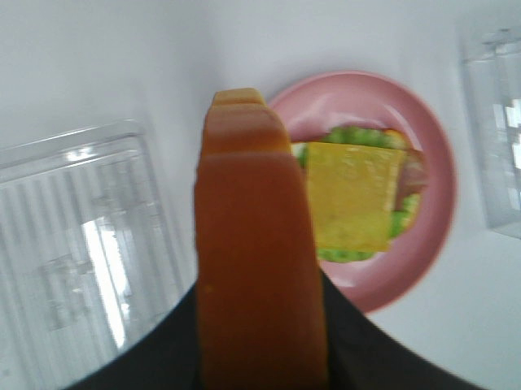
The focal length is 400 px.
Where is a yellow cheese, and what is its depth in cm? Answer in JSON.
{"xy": [352, 178], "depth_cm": 32.7}
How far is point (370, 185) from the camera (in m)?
0.330
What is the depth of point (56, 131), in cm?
30.5
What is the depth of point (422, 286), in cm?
38.8
